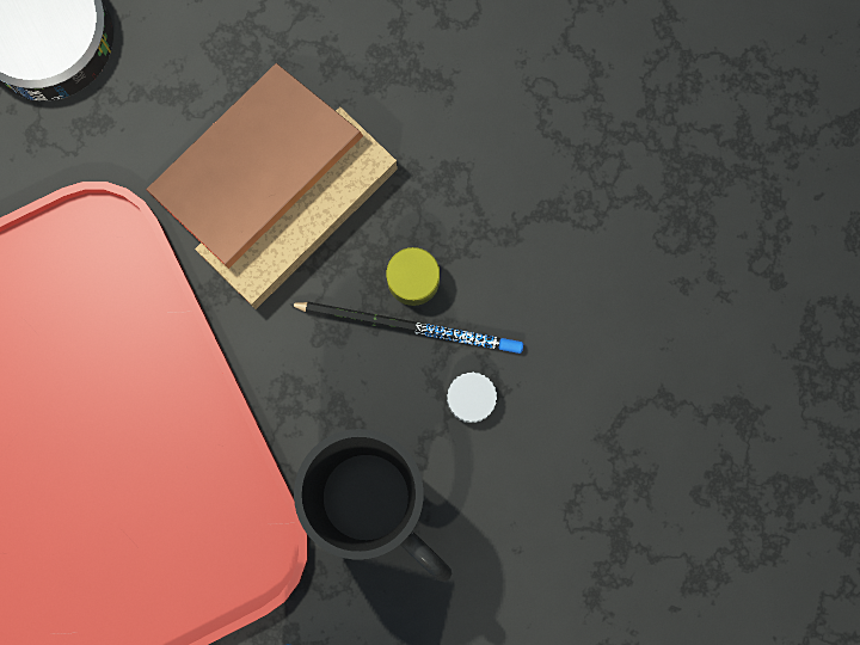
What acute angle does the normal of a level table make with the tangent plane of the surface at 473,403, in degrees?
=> 90
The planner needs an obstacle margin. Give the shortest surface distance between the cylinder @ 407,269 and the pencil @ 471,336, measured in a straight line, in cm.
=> 1.0
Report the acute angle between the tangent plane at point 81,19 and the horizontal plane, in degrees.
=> 0
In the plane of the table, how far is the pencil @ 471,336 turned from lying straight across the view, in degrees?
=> 11
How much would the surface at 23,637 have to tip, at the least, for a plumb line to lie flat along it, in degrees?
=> 90
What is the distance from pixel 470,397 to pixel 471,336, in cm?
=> 3.8
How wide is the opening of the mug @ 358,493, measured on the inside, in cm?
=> 6.2
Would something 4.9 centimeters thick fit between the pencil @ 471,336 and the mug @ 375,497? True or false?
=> true
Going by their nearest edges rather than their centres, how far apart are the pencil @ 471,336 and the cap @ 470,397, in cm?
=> 1.8
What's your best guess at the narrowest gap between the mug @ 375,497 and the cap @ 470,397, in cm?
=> 4.3
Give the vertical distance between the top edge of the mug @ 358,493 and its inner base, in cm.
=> 9.0
